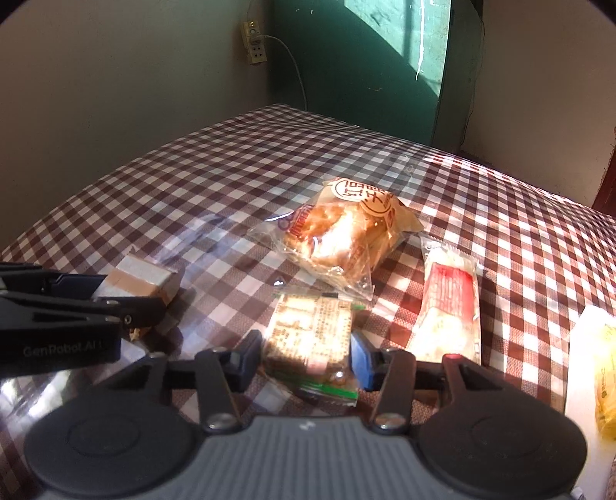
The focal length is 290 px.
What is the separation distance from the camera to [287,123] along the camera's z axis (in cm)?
48.8

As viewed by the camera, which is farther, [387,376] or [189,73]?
[189,73]

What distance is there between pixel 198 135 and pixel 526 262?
19.25 inches

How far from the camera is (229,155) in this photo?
0.36m

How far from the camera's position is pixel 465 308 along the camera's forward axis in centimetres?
15.3

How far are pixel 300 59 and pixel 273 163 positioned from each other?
671 mm

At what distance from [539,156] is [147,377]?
1666mm

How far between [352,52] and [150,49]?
551 mm

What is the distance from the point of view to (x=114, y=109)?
0.50 metres

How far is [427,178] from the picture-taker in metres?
0.33

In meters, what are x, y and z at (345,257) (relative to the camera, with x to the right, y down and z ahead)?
(0.024, -0.008, 0.182)

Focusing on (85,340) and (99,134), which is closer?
(85,340)

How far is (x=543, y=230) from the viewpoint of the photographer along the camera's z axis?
261 millimetres

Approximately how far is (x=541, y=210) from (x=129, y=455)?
46.1 centimetres

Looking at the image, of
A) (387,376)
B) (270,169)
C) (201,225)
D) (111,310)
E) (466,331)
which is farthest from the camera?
(270,169)

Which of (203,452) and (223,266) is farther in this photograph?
(223,266)

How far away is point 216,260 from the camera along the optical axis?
0.694ft

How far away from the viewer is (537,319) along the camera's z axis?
0.18m

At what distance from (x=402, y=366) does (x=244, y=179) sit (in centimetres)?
27.5

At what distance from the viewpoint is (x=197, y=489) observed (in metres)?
0.04

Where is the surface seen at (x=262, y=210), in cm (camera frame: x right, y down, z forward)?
(-4.2, -5.4, 26.0)

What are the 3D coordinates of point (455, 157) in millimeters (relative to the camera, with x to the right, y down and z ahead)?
(250, -189, 415)

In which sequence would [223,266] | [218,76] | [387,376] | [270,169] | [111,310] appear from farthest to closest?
[218,76], [270,169], [223,266], [111,310], [387,376]
